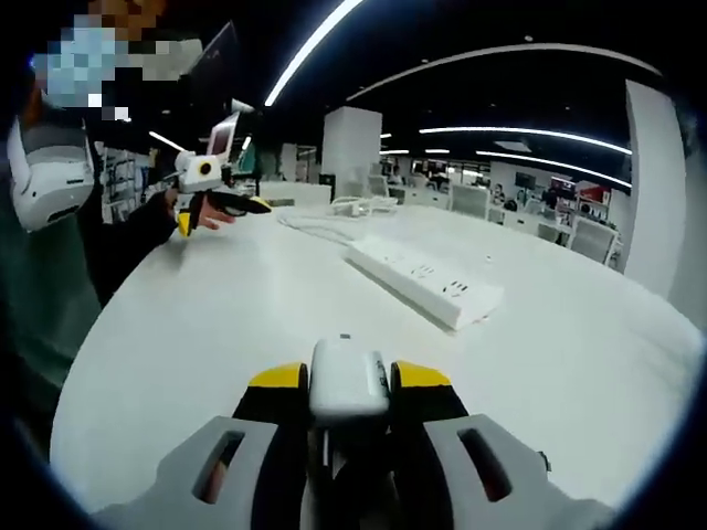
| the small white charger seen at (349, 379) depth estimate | 3.5 inches |
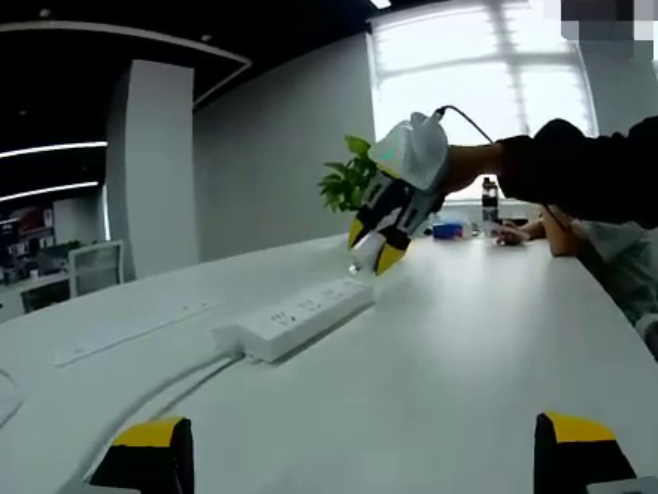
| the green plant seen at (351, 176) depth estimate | 38.8 inches |
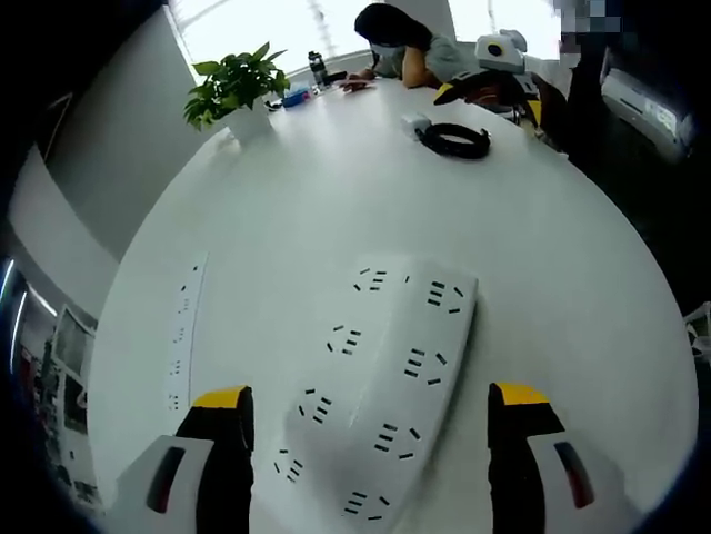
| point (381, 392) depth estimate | 4.6 inches |
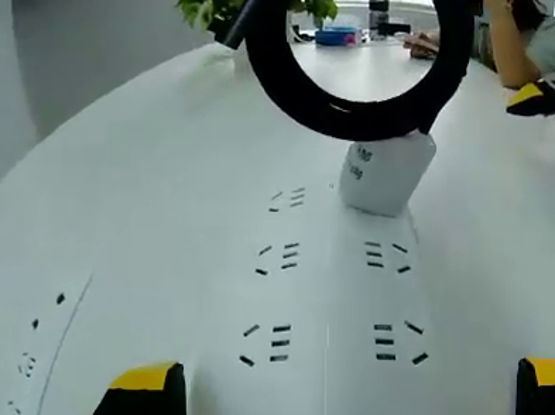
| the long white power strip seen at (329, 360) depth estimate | 3.9 inches |
